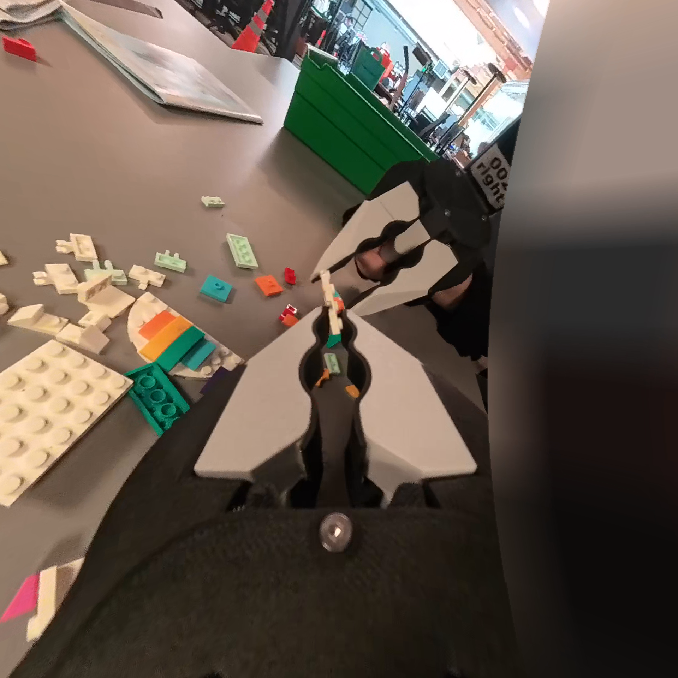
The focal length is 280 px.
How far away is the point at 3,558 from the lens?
0.08 meters

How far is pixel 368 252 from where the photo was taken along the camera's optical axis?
0.24m

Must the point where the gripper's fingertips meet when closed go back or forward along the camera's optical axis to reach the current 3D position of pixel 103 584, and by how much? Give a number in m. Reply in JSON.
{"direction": "back", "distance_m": 0.105}

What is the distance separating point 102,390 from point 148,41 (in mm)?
474

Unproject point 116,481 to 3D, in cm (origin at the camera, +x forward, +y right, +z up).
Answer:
(10.8, -8.4, -5.4)

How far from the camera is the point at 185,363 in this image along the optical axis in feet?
0.47

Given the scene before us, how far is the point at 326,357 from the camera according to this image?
20.5cm

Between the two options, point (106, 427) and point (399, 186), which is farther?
point (399, 186)

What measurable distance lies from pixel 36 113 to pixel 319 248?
8.52 inches

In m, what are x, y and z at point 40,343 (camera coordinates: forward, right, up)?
(0.118, -0.124, -0.002)

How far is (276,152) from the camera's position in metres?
0.38

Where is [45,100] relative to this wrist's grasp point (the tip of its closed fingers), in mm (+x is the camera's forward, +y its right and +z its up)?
(44, -203, 149)

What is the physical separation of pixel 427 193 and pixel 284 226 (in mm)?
146

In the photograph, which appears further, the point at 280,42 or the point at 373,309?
the point at 280,42

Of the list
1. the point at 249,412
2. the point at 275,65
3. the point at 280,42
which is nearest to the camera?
the point at 249,412

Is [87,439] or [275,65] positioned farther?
[275,65]

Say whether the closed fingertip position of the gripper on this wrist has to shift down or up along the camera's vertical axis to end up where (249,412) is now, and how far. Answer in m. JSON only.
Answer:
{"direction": "down", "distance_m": 0.035}

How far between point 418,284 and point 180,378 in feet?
0.49

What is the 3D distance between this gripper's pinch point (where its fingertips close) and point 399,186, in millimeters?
105

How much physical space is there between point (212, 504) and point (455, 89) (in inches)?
257.45

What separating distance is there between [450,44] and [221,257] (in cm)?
656.9

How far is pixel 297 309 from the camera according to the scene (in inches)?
8.83

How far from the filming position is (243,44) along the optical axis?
269.7cm

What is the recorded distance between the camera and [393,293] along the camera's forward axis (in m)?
0.17

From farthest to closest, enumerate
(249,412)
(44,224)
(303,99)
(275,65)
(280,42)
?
(280,42) > (275,65) > (303,99) > (44,224) > (249,412)

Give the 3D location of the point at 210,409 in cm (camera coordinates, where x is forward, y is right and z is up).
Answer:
(7.9, -3.5, -2.0)

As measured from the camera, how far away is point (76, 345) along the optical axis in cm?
12.4
